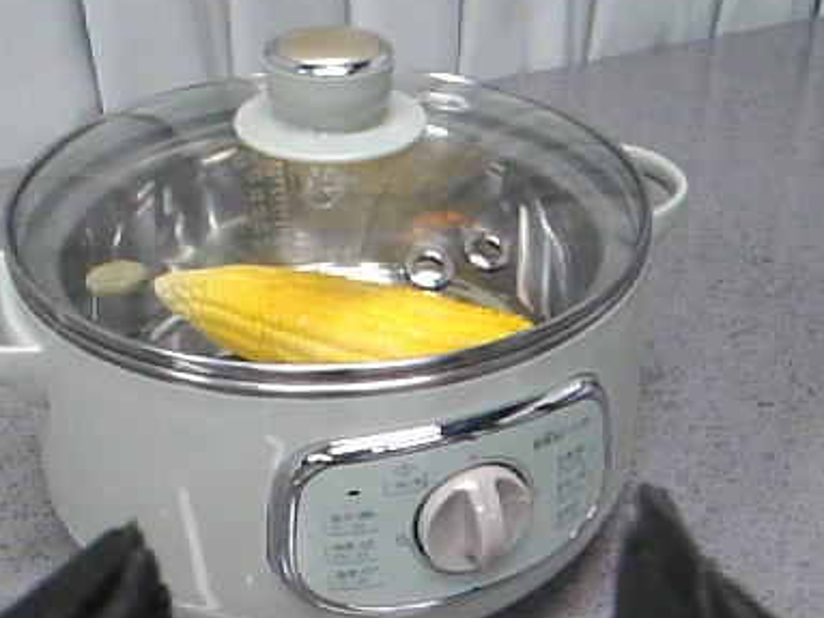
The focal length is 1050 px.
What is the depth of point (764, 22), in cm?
97.9
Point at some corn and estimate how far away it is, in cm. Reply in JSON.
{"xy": [280, 315], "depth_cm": 42.9}
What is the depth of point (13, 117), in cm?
71.2
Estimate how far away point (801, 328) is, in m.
0.57
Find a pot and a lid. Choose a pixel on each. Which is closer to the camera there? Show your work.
Pot: pixel (377, 502), depth ~ 32.2 cm
Lid: pixel (338, 164), depth ~ 36.1 cm
Depths: 32.2 < 36.1
Closer: pot
